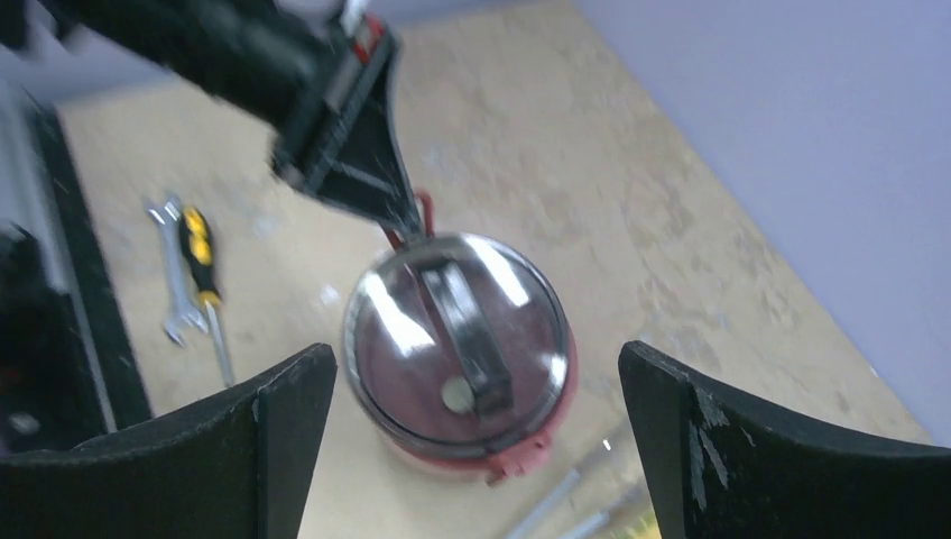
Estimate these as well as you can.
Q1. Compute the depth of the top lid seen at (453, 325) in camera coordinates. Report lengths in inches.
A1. 12

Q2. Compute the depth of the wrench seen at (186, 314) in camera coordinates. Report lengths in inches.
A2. 18

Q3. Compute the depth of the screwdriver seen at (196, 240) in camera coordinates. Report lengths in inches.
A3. 19

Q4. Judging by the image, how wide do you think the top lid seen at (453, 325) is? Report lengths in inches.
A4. 6

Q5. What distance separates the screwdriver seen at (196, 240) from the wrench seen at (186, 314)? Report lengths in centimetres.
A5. 7

